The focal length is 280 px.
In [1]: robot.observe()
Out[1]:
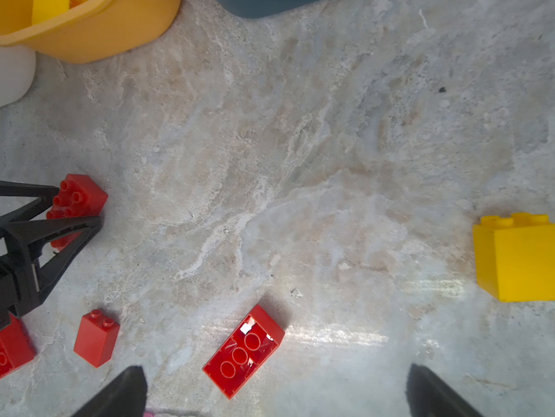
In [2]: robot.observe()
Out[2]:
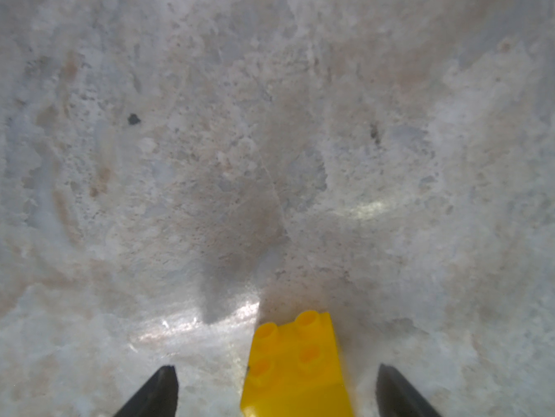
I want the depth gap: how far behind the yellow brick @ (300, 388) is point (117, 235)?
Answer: ~1.0 in
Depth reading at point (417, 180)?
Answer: ~3.6 in
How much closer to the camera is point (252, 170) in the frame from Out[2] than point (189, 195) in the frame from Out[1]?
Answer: 5.7 in
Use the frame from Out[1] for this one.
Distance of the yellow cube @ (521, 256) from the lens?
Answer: ~5.9 in
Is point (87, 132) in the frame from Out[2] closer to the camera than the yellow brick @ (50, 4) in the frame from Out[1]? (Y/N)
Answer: Y
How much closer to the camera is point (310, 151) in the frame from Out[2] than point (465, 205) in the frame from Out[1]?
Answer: 3.6 in
